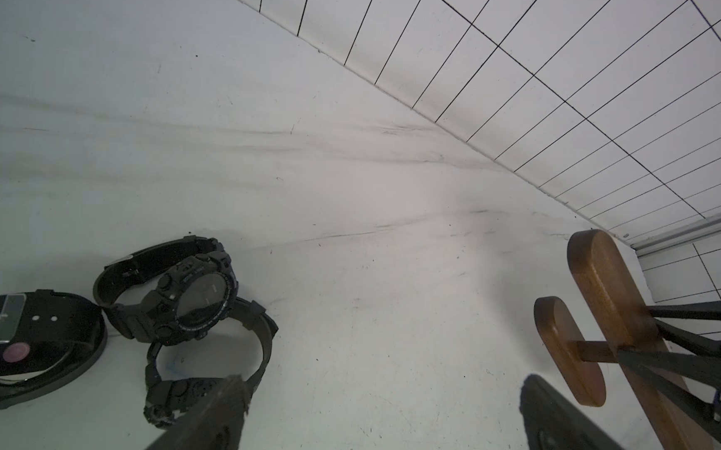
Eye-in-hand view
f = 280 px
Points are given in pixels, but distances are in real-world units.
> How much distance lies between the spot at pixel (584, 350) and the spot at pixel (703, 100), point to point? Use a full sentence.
The spot at pixel (584, 350) and the spot at pixel (703, 100) are 44.9 cm apart.
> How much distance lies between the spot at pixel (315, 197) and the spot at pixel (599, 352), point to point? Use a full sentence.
The spot at pixel (315, 197) and the spot at pixel (599, 352) are 32.0 cm apart.
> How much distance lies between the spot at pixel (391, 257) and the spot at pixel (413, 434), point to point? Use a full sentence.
The spot at pixel (391, 257) and the spot at pixel (413, 434) are 16.0 cm apart.
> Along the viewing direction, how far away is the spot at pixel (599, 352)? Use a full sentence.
The z-distance from the camera to the spot at pixel (599, 352) is 26.0 cm.
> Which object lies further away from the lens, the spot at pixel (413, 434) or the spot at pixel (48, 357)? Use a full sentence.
Checking the spot at pixel (413, 434) against the spot at pixel (48, 357), the farther from the camera turns out to be the spot at pixel (413, 434).
